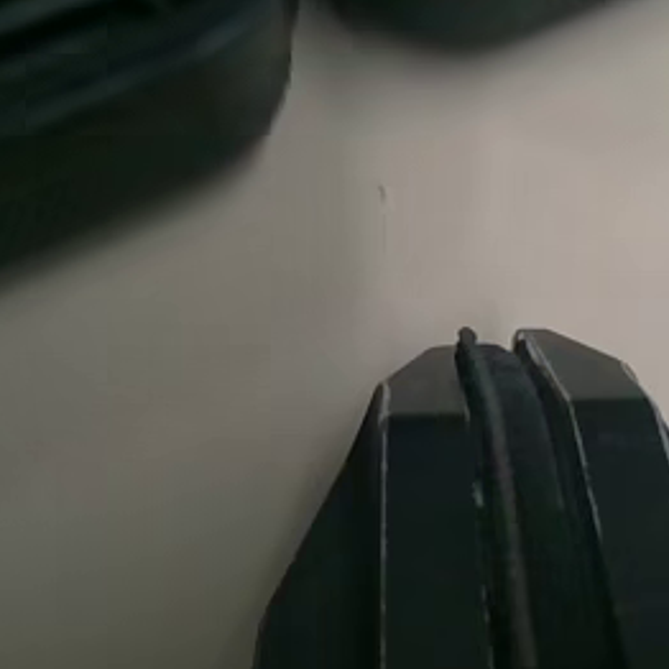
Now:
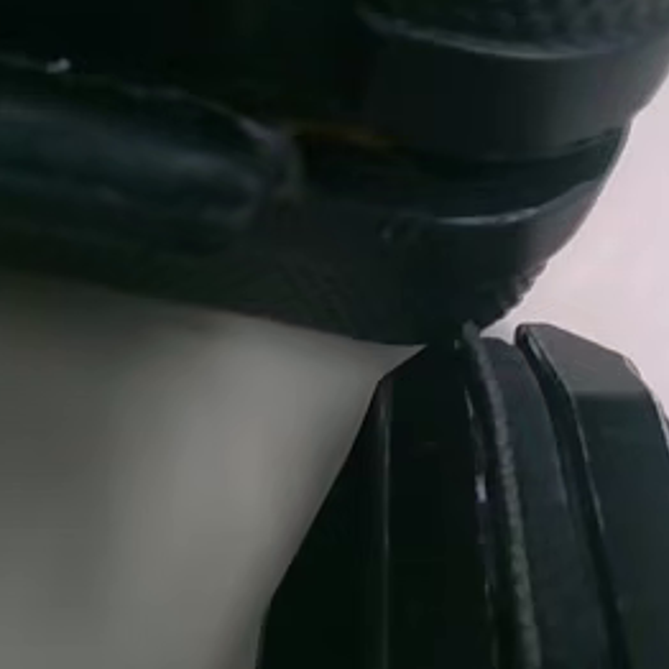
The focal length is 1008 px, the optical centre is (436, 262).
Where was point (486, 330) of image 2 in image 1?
on the gripper
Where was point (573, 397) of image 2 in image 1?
on the gripper
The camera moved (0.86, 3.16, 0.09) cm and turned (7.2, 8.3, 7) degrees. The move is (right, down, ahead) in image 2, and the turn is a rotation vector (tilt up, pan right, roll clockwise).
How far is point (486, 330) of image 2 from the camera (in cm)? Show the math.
In image 1: it moves with the camera, so can't triangulate
Estimated depth ≈ 9.2 cm
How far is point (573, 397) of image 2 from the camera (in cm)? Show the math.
In image 1: it moves with the camera, so can't triangulate
Estimated depth ≈ 7.3 cm
